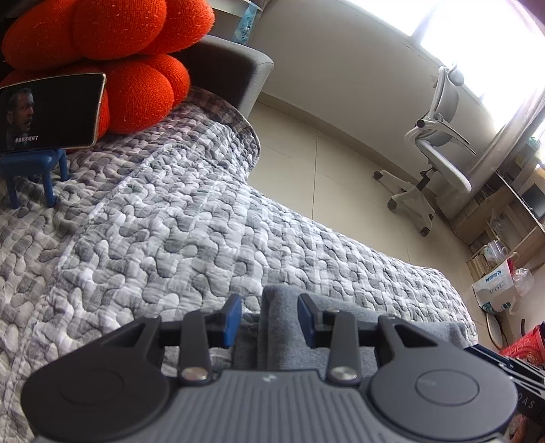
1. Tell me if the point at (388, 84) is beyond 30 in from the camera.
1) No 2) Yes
2) Yes
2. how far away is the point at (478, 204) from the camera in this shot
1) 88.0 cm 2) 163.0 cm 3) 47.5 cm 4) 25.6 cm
2) 163.0 cm
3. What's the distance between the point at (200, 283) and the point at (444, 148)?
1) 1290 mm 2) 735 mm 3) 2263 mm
3) 2263 mm
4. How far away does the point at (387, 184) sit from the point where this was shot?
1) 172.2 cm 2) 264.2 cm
1) 172.2 cm
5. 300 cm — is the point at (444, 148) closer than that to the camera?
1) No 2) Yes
2) Yes
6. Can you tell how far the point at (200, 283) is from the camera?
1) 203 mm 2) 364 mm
1) 203 mm
